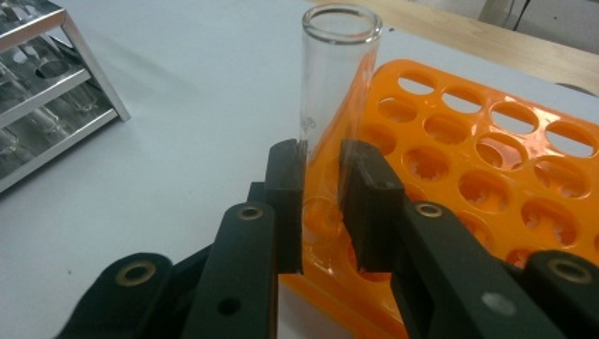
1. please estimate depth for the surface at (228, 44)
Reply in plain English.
By my estimate, the surface at (228, 44) is 25.9 centimeters from the camera.
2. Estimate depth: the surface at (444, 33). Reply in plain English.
From the viewpoint of this photo, the surface at (444, 33) is 30.2 centimeters away.
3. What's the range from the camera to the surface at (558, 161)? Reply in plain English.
Relative to the camera, the surface at (558, 161) sits at a depth of 12.2 centimeters.
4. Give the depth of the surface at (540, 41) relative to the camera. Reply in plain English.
In camera coordinates, the surface at (540, 41) has a depth of 29.3 centimeters.
